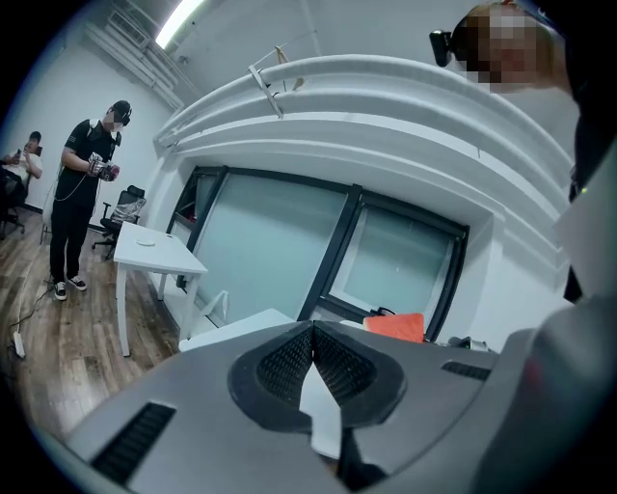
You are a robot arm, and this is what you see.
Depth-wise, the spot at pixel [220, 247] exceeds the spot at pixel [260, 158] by 0.9 feet.
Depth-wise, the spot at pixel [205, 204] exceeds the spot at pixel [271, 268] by 1.0 feet.
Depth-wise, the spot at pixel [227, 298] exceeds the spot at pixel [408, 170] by 2.0 feet.
